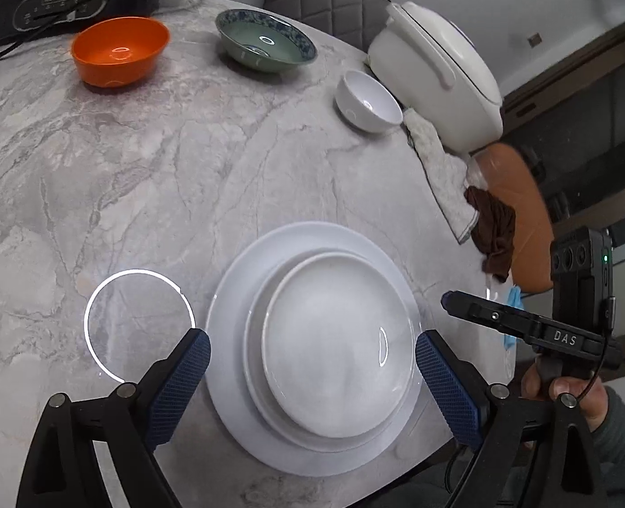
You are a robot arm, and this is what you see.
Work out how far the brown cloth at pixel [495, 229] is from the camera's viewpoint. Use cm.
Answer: 47.9 cm
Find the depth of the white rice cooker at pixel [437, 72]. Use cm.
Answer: 37.4 cm
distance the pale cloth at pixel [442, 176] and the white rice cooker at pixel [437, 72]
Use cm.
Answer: 19.0 cm
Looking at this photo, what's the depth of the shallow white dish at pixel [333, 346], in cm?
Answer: 24.1 cm
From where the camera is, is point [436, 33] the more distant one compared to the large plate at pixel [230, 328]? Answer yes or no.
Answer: yes
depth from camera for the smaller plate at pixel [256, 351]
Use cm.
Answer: 17.7 cm
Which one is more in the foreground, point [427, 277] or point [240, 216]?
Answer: point [240, 216]
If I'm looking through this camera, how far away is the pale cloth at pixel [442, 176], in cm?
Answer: 43.8 cm
